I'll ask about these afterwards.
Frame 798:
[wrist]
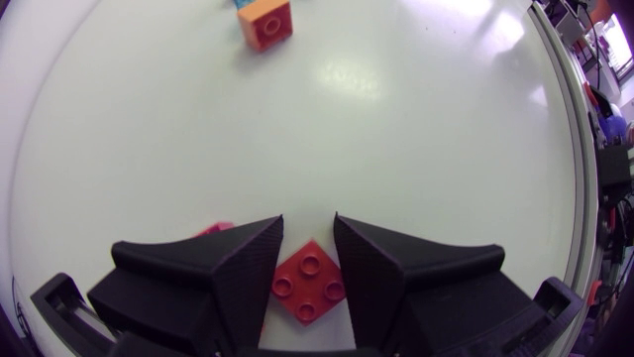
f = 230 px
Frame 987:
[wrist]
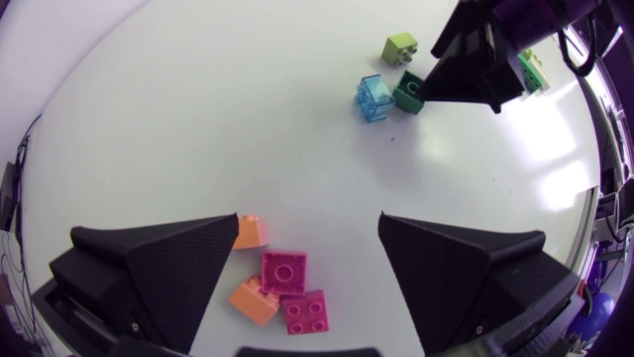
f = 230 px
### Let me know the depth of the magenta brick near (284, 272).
approx. 14.9 cm

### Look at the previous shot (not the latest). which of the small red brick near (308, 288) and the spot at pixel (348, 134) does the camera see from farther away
the spot at pixel (348, 134)

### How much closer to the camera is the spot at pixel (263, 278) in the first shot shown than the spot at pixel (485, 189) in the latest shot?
9.6 cm

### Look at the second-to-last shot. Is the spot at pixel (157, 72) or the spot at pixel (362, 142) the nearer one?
the spot at pixel (362, 142)

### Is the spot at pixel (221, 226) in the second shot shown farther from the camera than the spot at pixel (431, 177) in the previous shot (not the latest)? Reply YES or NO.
NO

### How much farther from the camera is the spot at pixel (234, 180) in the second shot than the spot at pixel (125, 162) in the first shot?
6.1 cm

